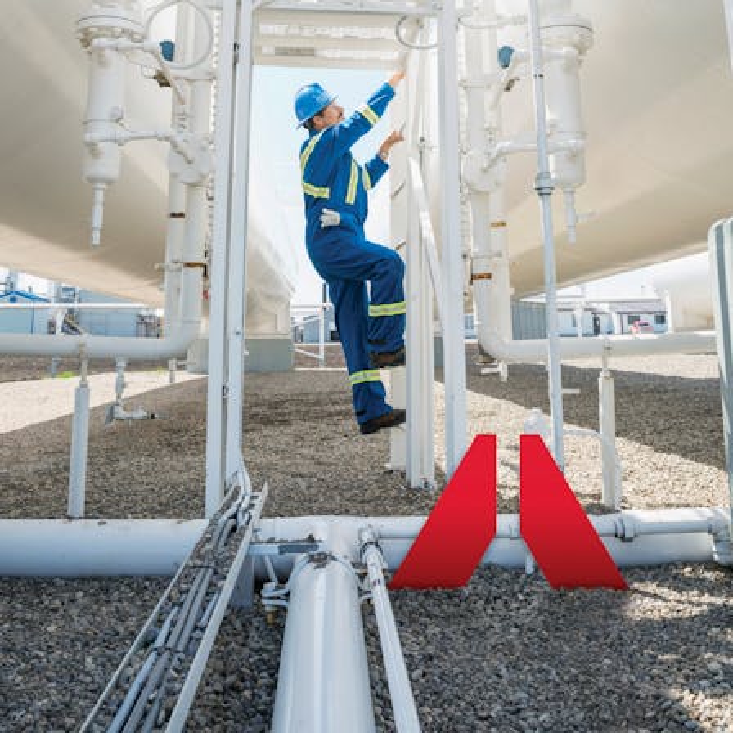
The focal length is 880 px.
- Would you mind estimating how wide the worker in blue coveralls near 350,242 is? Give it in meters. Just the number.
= 0.44
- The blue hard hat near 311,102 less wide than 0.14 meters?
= no
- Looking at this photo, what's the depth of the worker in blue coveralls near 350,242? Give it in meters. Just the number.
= 4.62
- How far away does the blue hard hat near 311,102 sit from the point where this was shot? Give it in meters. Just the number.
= 4.81
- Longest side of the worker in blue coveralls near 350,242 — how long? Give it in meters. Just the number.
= 1.81
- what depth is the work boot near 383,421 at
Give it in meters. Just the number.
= 4.68
